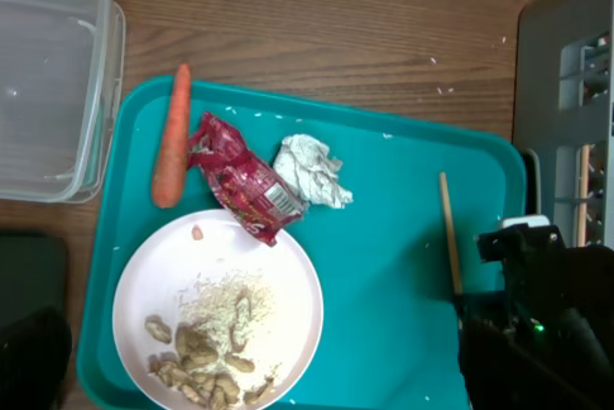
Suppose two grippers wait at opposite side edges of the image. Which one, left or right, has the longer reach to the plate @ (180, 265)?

right

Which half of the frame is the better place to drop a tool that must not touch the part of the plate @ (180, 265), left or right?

right

